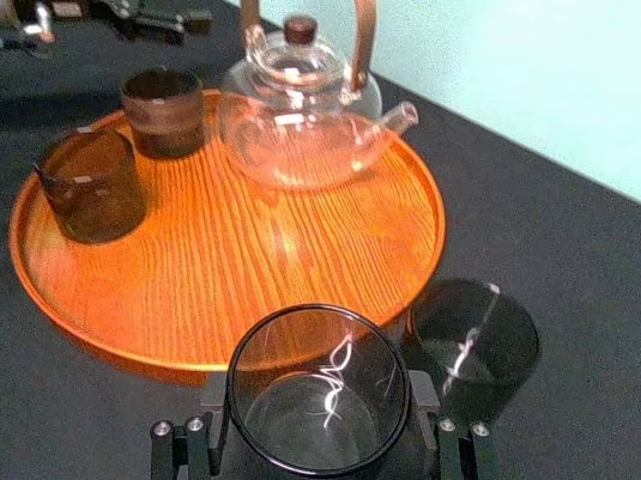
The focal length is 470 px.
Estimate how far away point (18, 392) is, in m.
0.264
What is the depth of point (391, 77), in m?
0.581
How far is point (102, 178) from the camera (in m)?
0.313
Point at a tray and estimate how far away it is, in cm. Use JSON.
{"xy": [228, 277], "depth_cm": 32.8}
